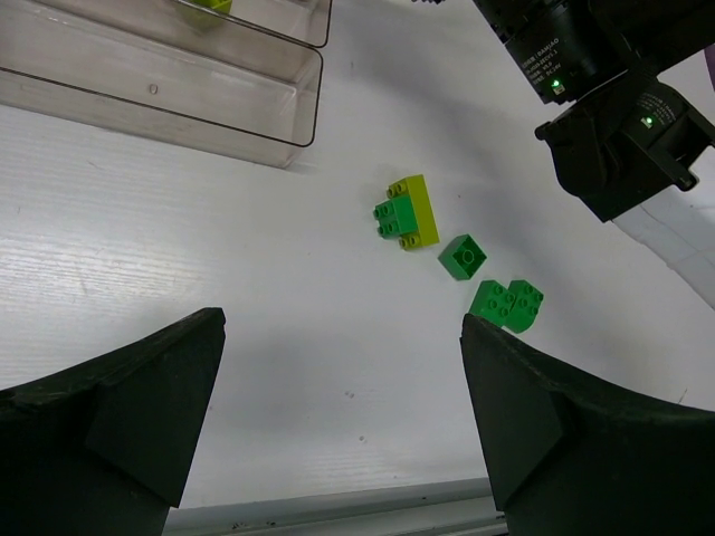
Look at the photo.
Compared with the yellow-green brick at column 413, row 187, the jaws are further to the left in the image.
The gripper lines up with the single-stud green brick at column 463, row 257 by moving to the right.
